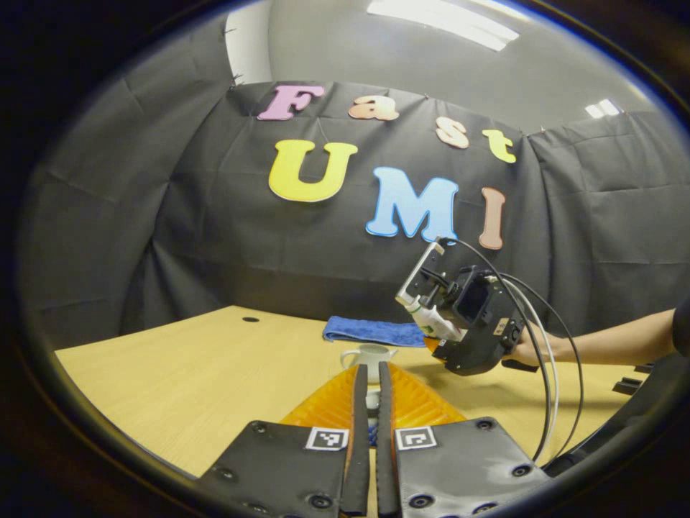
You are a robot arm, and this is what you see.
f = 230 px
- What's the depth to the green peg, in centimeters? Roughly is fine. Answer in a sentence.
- The camera can't see the green peg from here.
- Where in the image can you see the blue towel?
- <375, 330>
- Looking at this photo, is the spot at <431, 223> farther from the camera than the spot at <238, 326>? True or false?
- True
